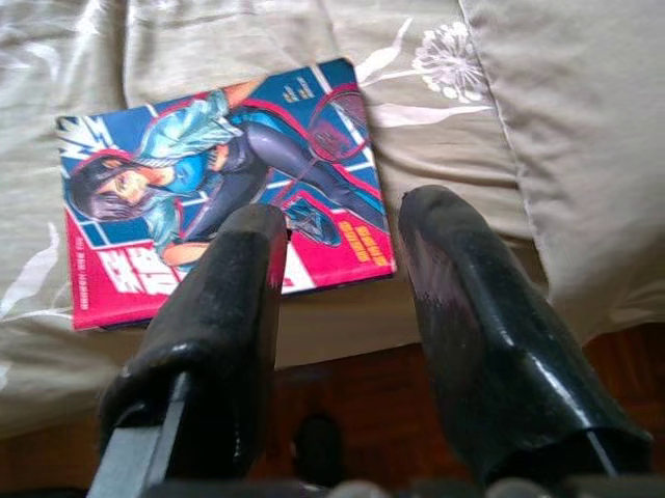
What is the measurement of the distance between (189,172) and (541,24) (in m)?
0.231

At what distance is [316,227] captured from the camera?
0.865 feet

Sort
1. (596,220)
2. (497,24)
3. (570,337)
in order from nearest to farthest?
(570,337) → (596,220) → (497,24)

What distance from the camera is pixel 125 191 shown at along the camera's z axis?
0.925ft

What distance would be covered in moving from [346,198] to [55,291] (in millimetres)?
208

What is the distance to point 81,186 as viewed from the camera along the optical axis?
0.932 ft

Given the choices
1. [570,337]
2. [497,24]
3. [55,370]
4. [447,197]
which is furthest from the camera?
[55,370]

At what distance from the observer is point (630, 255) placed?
21.5 cm

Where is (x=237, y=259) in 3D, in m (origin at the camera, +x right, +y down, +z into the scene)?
(-0.014, 0.002, 0.067)

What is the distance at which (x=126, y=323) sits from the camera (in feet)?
0.881

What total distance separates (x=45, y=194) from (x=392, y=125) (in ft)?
0.823

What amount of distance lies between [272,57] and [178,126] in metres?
0.087

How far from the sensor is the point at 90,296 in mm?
270

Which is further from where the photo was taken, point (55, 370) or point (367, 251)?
point (55, 370)

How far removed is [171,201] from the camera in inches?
10.90

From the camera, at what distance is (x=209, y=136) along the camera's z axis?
0.930ft

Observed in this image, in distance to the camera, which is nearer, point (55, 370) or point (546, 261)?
point (546, 261)

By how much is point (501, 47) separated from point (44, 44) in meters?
0.332

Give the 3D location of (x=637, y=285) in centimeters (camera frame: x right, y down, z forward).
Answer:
(19.2, 2.5, 25.4)

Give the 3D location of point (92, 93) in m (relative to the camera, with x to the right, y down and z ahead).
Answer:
(-0.174, -0.113, 0.312)

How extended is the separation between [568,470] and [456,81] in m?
0.271

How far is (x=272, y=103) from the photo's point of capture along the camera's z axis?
28.3 centimetres

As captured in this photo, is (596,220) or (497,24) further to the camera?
(497,24)
